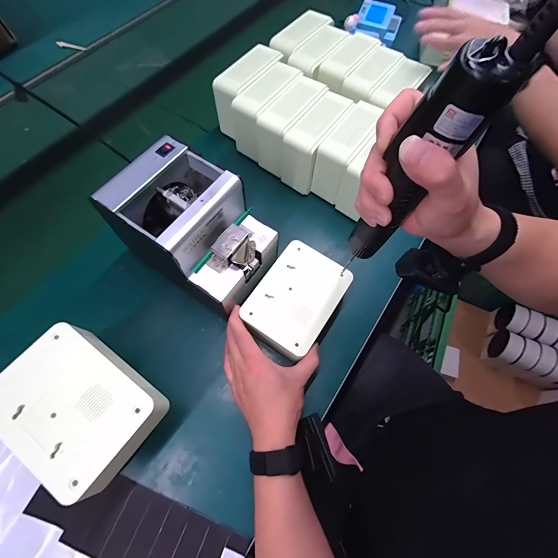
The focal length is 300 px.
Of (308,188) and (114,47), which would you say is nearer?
(308,188)

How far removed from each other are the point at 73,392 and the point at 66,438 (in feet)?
0.129

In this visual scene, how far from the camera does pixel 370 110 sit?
1.535 feet

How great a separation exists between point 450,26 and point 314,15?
24.8 cm

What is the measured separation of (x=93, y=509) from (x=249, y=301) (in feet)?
0.944

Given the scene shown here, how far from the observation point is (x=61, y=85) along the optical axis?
0.612 metres

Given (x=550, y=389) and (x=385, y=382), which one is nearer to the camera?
(x=385, y=382)

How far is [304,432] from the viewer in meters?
0.343

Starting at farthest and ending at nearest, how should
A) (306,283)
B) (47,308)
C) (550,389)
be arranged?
1. (550,389)
2. (47,308)
3. (306,283)

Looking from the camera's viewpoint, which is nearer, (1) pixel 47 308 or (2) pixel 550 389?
(1) pixel 47 308

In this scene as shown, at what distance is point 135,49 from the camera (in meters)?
0.688

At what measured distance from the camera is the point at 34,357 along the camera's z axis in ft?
0.958

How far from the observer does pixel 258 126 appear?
18.36 inches

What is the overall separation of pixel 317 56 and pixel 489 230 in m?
0.449

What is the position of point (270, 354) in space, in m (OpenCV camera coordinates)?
(-0.013, 0.106, 0.418)

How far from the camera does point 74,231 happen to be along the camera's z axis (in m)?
0.610

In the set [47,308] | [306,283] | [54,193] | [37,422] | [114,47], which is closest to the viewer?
[37,422]

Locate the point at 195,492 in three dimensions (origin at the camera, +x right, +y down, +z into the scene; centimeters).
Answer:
(-9.7, 24.8, 34.5)

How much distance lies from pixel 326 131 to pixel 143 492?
0.535 metres

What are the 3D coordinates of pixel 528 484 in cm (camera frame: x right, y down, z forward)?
(35.4, 29.2, 42.2)

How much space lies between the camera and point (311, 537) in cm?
28.5

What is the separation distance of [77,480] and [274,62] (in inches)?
24.37

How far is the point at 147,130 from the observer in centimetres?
58.8
